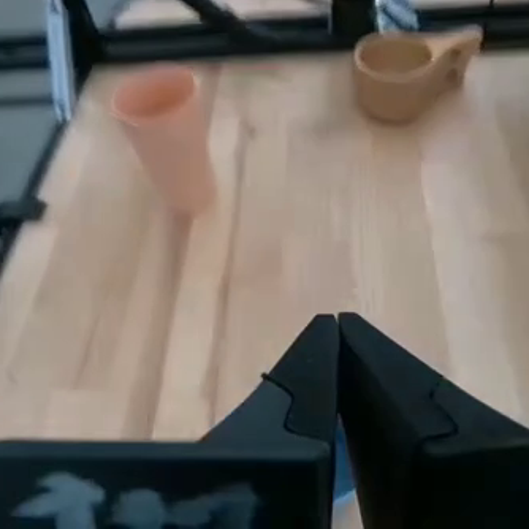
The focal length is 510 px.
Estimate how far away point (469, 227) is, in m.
0.485
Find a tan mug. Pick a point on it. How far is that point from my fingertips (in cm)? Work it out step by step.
Where the fingertips would meet: at (333, 334), depth ~ 10.9 cm
Tan mug: at (411, 67), depth ~ 57.4 cm
Ahead = object depth - fingertip depth = 57.4 - 10.9 = 46.5 cm
Right of the fingertips ~ 13.2 cm
Down from the fingertips ~ -22.0 cm
Total distance = sqrt(ahead**2 + right**2 + down**2) = sqrt(46.5**2 + 13.2**2 + (-22.0)**2) = 53.1 cm
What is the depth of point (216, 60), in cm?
69.2
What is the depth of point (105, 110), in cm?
65.1
